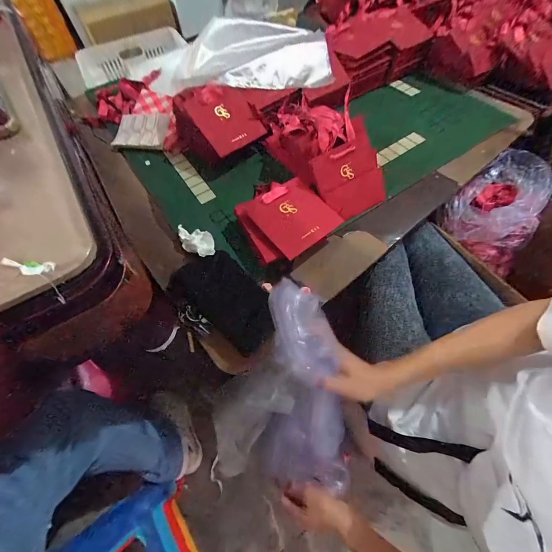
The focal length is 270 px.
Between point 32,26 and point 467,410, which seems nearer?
point 467,410

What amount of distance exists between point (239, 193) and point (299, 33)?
0.473 m

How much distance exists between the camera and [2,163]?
29.0cm

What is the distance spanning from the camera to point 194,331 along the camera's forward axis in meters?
0.468

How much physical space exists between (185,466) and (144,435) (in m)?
0.165

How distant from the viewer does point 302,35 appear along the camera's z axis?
74.0 cm

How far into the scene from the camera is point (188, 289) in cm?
49.8

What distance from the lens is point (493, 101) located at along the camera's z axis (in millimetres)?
684

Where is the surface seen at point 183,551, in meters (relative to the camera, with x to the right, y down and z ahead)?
(-0.199, 0.590, 0.574)

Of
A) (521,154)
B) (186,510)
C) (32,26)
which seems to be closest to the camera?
(521,154)

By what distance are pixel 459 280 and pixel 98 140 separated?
0.987 meters

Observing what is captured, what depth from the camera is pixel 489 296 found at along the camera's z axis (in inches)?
21.14

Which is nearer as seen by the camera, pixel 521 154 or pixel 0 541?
pixel 0 541

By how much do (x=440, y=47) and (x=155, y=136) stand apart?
77.0 cm

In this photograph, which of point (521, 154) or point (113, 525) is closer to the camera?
point (113, 525)

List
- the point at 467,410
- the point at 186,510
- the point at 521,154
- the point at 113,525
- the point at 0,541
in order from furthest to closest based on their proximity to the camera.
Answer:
the point at 186,510 → the point at 521,154 → the point at 113,525 → the point at 467,410 → the point at 0,541

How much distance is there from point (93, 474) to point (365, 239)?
2.357 feet

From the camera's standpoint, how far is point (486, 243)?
2.175ft

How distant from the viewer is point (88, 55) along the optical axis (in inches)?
47.36

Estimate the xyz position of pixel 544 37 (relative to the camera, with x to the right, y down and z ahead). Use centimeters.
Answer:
(66.8, -59.4, 66.8)

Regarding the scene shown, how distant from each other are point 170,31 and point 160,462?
5.572 feet

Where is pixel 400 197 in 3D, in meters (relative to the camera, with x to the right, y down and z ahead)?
(0.269, -0.171, 0.579)

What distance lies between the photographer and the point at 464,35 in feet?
2.275
